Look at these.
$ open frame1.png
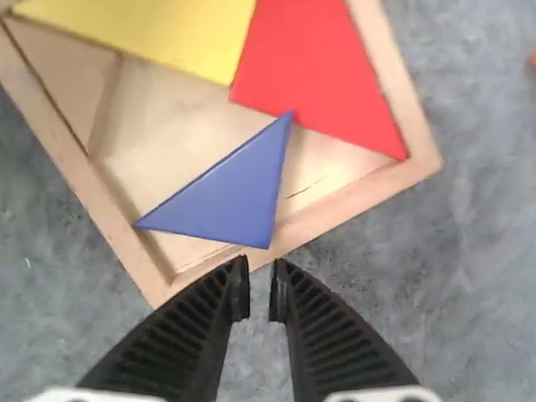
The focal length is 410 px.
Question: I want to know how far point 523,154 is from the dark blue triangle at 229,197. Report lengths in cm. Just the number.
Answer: 12.9

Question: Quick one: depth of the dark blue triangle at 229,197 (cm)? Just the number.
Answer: 15.0

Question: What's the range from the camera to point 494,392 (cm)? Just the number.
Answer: 20.0

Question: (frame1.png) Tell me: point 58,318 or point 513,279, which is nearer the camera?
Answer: point 58,318

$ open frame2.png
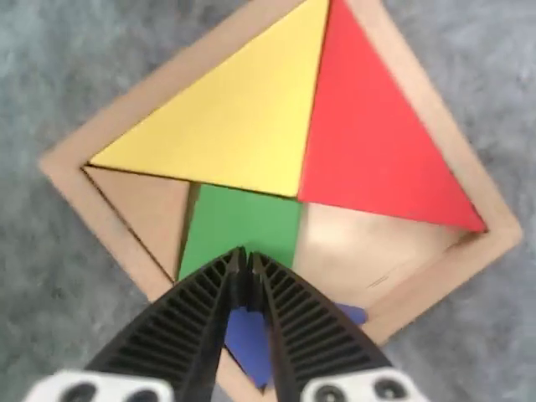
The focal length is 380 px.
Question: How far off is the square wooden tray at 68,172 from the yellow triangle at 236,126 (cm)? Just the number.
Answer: 5.7

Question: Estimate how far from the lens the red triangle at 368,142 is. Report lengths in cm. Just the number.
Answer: 13.1

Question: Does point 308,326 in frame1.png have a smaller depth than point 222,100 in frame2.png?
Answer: Yes.

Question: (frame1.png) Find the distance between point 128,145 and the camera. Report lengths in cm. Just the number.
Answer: 14.5

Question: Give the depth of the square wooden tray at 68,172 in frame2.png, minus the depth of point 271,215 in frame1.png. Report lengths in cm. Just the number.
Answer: -2.8

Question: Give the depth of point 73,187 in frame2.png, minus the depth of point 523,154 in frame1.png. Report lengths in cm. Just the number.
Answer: -5.1

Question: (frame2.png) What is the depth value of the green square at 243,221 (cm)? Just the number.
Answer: 13.1

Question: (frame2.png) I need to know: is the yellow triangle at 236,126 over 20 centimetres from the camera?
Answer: No.

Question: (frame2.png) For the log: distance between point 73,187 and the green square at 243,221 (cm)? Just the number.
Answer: 5.7

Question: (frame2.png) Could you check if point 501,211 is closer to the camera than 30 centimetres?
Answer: Yes.

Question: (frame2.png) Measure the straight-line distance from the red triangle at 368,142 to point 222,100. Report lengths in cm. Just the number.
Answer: 5.2

